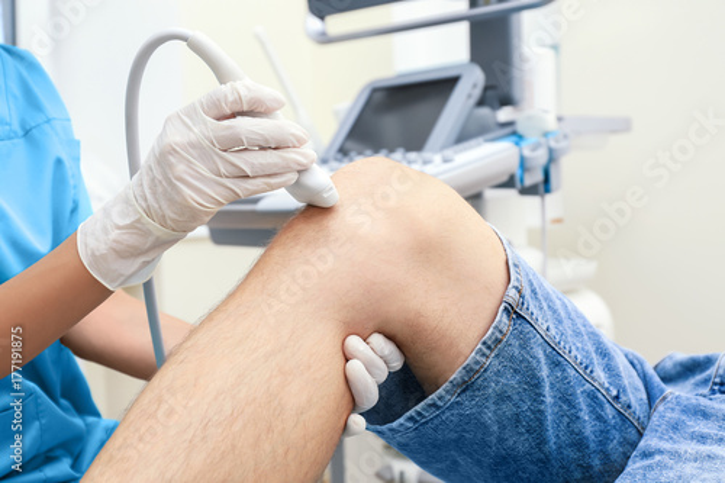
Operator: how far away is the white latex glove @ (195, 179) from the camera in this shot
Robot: 79.2 centimetres.
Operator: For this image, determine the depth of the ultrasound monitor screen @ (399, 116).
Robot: Looks like 134.9 centimetres.
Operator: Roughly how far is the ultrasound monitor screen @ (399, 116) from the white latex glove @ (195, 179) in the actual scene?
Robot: approx 60.0 centimetres
